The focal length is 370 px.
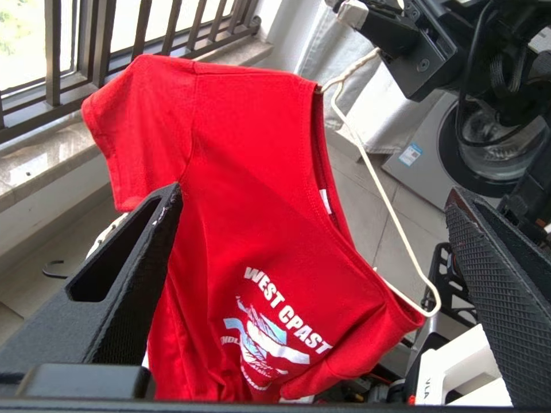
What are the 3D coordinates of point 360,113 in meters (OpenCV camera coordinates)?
(0.236, -0.258, 1.036)

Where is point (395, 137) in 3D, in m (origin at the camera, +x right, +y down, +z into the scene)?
(0.330, -0.188, 1.017)

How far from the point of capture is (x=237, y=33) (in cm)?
137.1

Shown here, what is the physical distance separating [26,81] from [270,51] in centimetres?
100.6

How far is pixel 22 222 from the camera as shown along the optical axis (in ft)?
2.631

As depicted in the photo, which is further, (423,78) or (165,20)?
(165,20)

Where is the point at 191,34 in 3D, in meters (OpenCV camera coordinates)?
(-0.255, -0.528, 1.147)

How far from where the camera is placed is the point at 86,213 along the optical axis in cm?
103.5

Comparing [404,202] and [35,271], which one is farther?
[404,202]

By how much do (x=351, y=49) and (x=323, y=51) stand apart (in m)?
0.071

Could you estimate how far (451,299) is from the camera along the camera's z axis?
0.741m

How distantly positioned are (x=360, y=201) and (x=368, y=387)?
890 millimetres

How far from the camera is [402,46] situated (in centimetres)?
29.9

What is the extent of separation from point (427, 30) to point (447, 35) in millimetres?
20

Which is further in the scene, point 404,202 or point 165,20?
point 404,202

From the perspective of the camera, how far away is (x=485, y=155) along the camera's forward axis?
158.1 cm

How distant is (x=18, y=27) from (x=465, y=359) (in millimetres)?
939

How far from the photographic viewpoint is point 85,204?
3.286 ft

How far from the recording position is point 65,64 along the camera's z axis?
0.888 m

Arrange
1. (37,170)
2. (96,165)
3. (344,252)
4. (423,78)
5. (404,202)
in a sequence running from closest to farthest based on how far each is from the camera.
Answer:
1. (423,78)
2. (344,252)
3. (37,170)
4. (96,165)
5. (404,202)

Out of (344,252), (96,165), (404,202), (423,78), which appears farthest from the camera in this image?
(404,202)

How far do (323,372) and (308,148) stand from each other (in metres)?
0.257

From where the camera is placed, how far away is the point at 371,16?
0.917 ft
